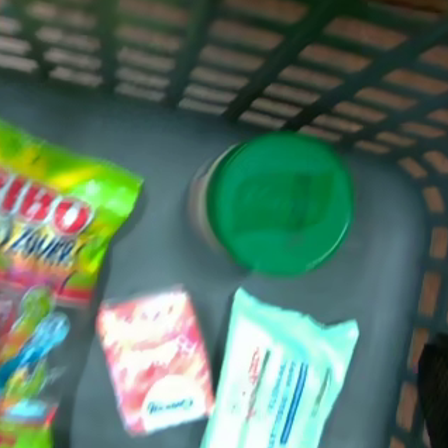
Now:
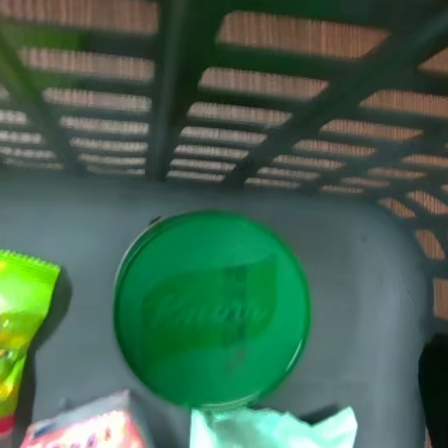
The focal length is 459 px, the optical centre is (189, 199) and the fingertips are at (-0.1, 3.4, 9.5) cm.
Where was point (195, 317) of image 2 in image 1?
[271, 205]
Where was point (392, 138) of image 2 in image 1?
[431, 93]
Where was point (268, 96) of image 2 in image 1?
[363, 43]
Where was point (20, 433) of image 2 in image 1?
[96, 304]
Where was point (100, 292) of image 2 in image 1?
[170, 205]
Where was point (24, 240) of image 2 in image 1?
[115, 156]
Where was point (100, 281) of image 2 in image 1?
[171, 196]
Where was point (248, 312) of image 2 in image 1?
[307, 209]
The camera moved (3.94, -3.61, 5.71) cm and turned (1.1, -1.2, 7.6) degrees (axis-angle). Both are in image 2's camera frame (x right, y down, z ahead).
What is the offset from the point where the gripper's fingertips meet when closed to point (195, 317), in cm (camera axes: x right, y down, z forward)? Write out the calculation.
Same point in image 1: (271, 205)
Lens distortion: small
Without the rotation = (271, 205) rotated by (-1.1, 1.2, -7.6) degrees = (282, 202)
Disparity in y = 202 - 317 = -115 px
Pixels from centre = 202 - 199 = 3 px
Depth = (focal length × move down - pixels from centre × move ahead) / disparity = (459 × (-3.61) - 3 × 5.71) / (-115) = (-1656.99 - 17.13) / (-115) = -1674.12 / (-115) = 14.6 cm
Right of the camera = (x - centre x) × depth / focal length = (195 - 189) × 14.6 / 459 = 0.2 cm
Down from the camera = (y - centre y) × depth / focal length = (317 - 199) × 14.6 / 459 = 3.8 cm
From the fingertips = (right, down, depth) - fingertips = (0.2, 3.8, 14.6) - (-0.1, 3.4, 9.5) = (0.3, 0.4, 5.1) cm
Is that point where the fingertips would close? no
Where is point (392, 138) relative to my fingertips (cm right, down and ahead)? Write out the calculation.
Same point in image 1: (431, 93)
Lens distortion: small
Without the rotation = (431, 93) rotated by (-1.1, 1.2, -7.6) degrees = (426, 69)
Disparity in y = 69 - 138 = -69 px
Pixels from centre = 69 - 199 = -130 px
Depth = (focal length × move down - pixels from centre × move ahead) / disparity = (459 × (-3.61) - (-130) × 5.71) / (-69) = (-1656.99 - (-742.3)) / (-69) = -914.69 / (-69) = 13.3 cm
Right of the camera = (x - centre x) × depth / focal length = (392 - 189) × 13.3 / 459 = 5.9 cm
Down from the camera = (y - centre y) × depth / focal length = (138 - 199) × 13.3 / 459 = -1.8 cm
From the fingertips = (right, down, depth) - fingertips = (5.9, -1.8, 13.3) - (-0.1, 3.4, 9.5) = (6.0, -5.2, 3.8) cm
Is that point where the fingertips would close? no
